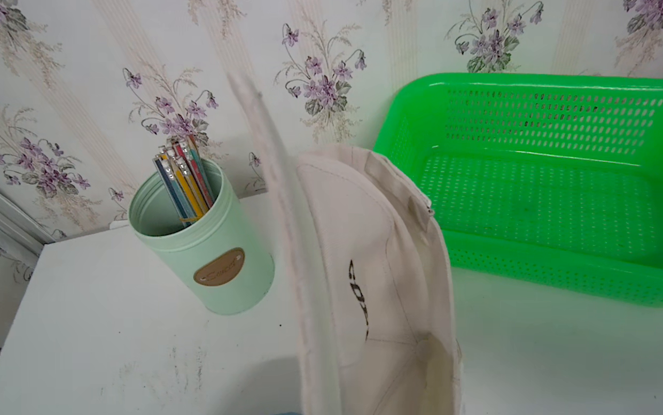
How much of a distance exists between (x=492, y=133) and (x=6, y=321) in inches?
30.85

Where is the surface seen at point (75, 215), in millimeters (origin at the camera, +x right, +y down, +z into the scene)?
(-432, 15, 619)

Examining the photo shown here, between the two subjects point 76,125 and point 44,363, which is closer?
point 44,363

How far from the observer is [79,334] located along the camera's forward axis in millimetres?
479

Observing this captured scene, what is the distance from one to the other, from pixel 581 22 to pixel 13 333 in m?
0.878

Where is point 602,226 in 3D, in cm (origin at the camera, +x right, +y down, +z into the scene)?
(32.4, 2.3, 42.2)

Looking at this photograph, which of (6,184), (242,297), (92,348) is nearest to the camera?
(242,297)

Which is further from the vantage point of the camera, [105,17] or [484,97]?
[484,97]

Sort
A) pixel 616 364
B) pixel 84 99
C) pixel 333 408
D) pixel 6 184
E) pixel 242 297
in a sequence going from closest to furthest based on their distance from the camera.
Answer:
pixel 333 408 < pixel 616 364 < pixel 242 297 < pixel 84 99 < pixel 6 184

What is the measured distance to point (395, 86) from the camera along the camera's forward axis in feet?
1.731

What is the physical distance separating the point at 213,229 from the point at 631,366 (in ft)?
1.390

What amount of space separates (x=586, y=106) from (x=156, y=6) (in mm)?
529

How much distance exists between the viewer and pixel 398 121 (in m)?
0.480

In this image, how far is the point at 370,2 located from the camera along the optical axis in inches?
18.00

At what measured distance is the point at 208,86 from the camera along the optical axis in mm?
503

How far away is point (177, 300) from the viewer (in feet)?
1.582

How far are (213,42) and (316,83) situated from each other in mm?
137

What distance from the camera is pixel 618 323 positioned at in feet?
1.160

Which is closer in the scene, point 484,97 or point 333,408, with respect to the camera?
point 333,408

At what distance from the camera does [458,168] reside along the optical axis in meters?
0.525

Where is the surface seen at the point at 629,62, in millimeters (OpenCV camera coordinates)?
(439, -197, 539)

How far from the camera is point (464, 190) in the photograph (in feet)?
1.635

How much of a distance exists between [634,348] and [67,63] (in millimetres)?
701
